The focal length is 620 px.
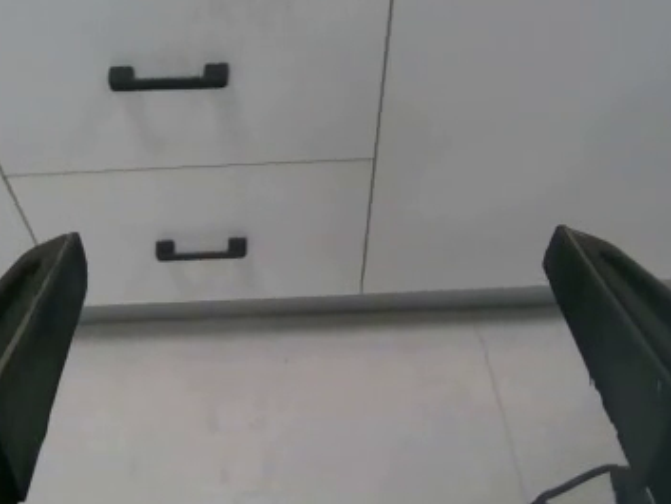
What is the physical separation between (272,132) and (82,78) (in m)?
0.177

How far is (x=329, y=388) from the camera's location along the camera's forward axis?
0.813 meters

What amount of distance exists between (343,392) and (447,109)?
0.393 m

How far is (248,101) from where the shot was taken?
567 millimetres

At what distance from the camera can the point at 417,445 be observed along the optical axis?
2.530 feet

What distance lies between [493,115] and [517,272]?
0.250 m

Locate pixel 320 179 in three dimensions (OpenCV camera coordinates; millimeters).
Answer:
(-17, -74, 646)

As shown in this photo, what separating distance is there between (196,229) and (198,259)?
34 mm

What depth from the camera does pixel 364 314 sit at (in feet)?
2.922

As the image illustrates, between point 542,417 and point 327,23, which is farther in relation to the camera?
point 542,417

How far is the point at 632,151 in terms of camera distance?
2.169ft

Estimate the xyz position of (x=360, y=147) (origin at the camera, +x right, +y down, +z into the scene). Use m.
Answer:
(0.023, -0.102, 0.620)

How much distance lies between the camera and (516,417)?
805 millimetres

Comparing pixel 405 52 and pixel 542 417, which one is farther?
pixel 542 417

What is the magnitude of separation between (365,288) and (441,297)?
148mm

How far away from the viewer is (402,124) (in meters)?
0.606

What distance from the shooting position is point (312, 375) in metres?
0.824

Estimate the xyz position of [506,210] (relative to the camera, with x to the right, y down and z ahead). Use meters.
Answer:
(0.186, -0.045, 0.708)

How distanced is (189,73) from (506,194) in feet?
1.171

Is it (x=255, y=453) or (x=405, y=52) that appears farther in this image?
(x=255, y=453)

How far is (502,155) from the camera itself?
0.646 meters
